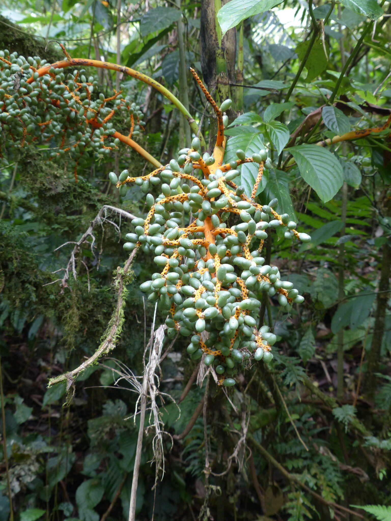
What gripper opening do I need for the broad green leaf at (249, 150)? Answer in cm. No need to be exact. ~5 cm
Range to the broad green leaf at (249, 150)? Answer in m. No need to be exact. ~0.55 m
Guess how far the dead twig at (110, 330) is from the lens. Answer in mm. ~574 mm
